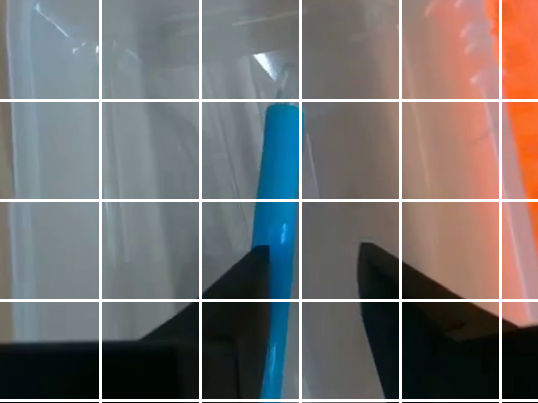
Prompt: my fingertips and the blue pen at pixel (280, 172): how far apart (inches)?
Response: ~1.1 inches

